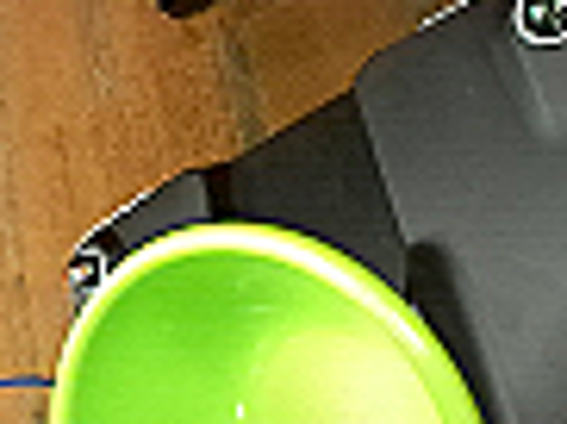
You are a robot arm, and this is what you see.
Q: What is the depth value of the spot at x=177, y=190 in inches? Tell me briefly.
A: Looks like 25.4 inches.
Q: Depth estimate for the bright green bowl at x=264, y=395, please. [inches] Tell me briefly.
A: 6.3 inches or so.
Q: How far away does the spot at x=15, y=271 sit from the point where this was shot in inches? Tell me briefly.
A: Estimated at 48.7 inches.
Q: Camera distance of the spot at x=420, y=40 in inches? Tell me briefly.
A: 19.1 inches, roughly.
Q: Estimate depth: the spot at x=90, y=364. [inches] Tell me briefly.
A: It's 5.9 inches away.
